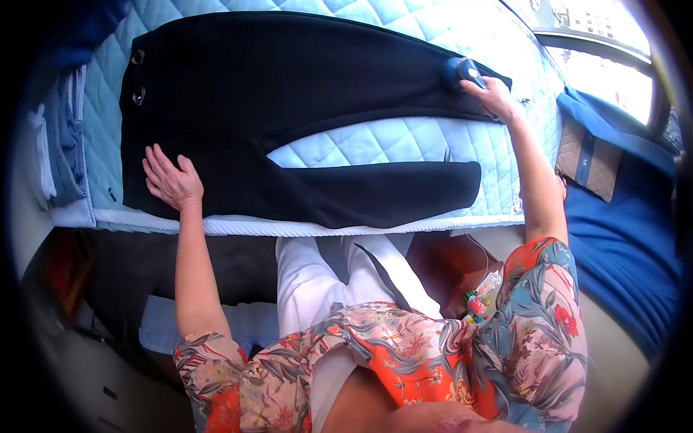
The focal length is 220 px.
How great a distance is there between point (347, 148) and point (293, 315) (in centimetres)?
36.6

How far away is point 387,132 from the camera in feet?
1.34

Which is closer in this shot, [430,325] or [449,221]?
[430,325]

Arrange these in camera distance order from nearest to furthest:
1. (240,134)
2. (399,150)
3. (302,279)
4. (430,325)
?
(430,325), (240,134), (399,150), (302,279)

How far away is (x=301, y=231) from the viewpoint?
0.47 meters

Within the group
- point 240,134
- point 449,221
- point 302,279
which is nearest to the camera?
point 240,134

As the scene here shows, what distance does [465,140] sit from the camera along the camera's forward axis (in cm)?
48.0

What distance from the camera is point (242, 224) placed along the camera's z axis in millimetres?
416

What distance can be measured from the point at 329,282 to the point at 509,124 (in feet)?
1.70

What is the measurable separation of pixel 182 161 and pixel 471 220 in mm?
766

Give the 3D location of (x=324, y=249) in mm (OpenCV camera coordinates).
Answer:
(-105, 159, 864)

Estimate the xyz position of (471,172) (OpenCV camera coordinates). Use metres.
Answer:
(0.305, -0.094, 0.501)

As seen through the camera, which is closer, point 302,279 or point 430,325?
point 430,325

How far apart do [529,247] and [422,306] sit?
0.25 m

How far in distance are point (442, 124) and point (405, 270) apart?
367 millimetres

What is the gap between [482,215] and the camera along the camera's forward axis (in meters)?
0.65

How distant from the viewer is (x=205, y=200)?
0.35 m

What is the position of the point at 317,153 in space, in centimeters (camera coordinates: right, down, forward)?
(-6.1, -10.3, 40.0)

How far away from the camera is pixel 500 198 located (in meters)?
0.65

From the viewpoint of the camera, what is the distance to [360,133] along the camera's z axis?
39.8cm

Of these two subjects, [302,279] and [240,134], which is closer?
[240,134]

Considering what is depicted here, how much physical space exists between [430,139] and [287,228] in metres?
0.36

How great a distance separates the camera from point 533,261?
0.632 ft
